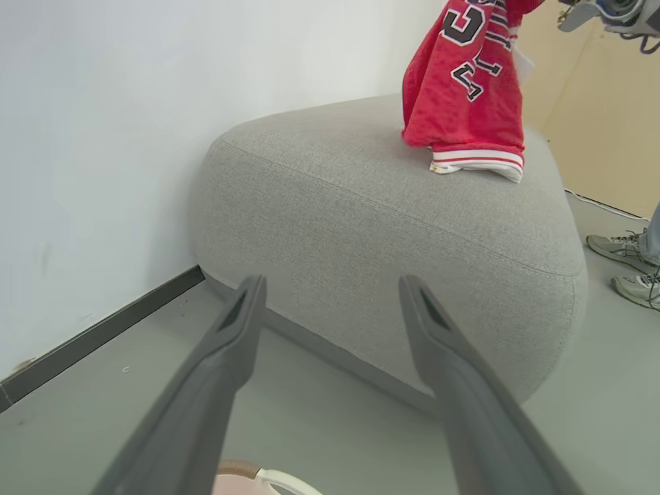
nearest pick (the spot at pixel (x=499, y=239), the spot at pixel (x=133, y=368)): spot at pixel (x=499, y=239)
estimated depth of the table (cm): Not in this picture.
real distance the jersey at pixel (x=463, y=102) to the spot at pixel (x=464, y=99) (cm): 0.4
the spot at pixel (x=369, y=190) camera depth (cm): 39.3
